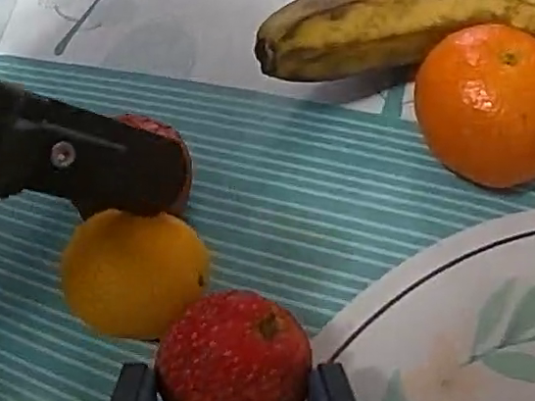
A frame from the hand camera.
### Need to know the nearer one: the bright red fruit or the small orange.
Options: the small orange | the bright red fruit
the bright red fruit

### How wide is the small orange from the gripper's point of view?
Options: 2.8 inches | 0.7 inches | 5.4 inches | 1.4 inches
1.4 inches

